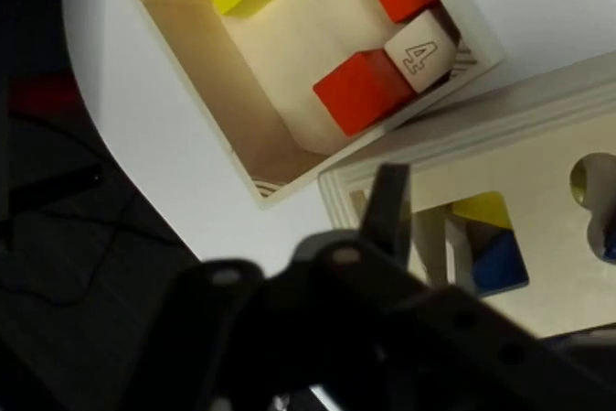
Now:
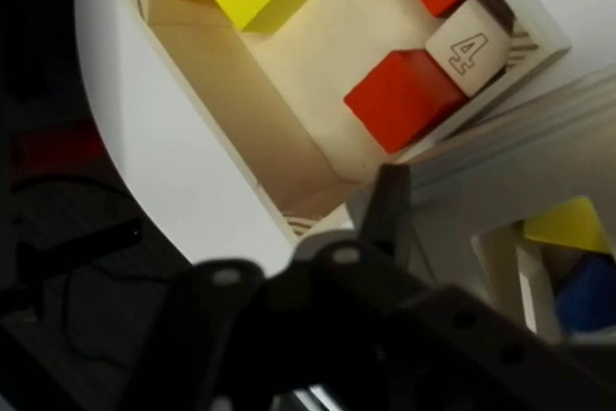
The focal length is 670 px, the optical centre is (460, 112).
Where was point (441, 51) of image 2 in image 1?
[397, 53]
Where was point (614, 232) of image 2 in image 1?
[516, 217]
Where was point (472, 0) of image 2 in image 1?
[426, 12]
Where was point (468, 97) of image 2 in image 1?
[417, 94]
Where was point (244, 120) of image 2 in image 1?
[221, 93]
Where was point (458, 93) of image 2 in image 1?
[409, 90]
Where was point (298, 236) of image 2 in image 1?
[266, 202]
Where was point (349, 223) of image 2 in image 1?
[308, 190]
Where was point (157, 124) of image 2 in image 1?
[135, 85]
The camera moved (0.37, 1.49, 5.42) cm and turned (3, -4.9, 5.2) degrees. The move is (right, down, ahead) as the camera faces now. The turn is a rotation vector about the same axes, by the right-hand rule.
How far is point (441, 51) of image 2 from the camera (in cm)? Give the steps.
Match in image 1: (397, 53)
Lens distortion: small
Corrected for the turn = (397, 53) rotated by (-3, 4.9, -5.2) degrees = (451, 92)
Disparity in y = 92 - 51 = 41 px
Pixels from centre = 92 - 112 = -20 px
Depth = (focal length * move down - pixels from centre * move ahead) / disparity = (670 * 1.49 - (-20) * 5.42) / 41 = (998.3 - (-108.4)) / 41 = 1106.7 / 41 = 27.0 cm
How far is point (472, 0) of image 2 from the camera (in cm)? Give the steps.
Match in image 1: (426, 12)
Lens distortion: small
Corrected for the turn = (426, 12) rotated by (-3, 4.9, -5.2) degrees = (476, 49)
Disparity in y = 49 - 0 = 49 px
Pixels from centre = 49 - 112 = -63 px
Depth = (focal length * move down - pixels from centre * move ahead) / disparity = (670 * 1.49 - (-63) * 5.42) / 49 = (998.3 - (-341.46)) / 49 = 1339.76 / 49 = 27.3 cm
